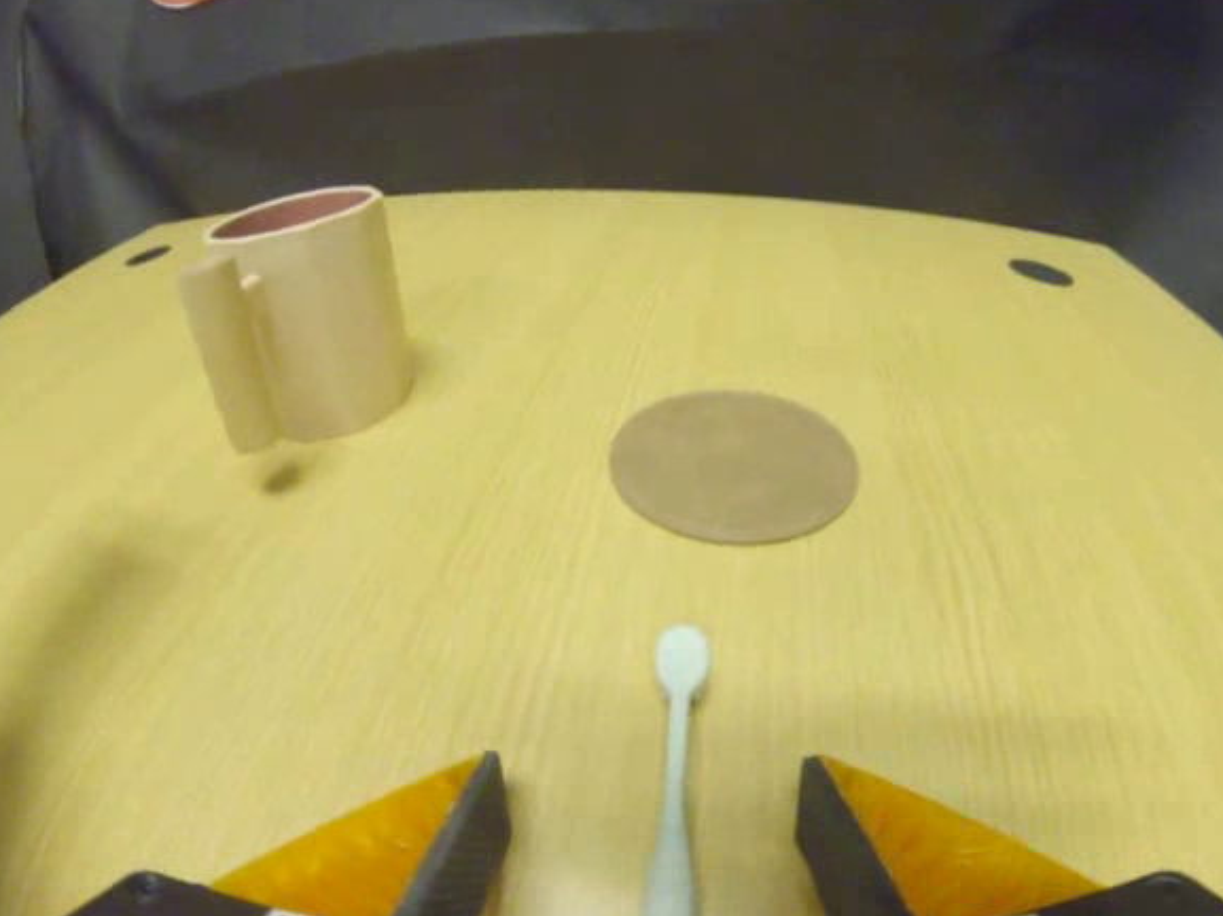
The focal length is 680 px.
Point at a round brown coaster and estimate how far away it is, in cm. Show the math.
Location: (732, 467)
Opposite edges: (609, 468), (857, 468)
Span in the image = 857 − 609 = 248 px
Physical span ≈ 9.1 cm
Depth = focal length × physical span / span in the image = 680 × 9.1 / 248 = 25.0 cm
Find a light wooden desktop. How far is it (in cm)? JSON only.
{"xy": [1101, 590], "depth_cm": 19.2}
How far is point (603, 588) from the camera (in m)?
0.198
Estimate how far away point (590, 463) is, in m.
0.247
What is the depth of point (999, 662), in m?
0.173
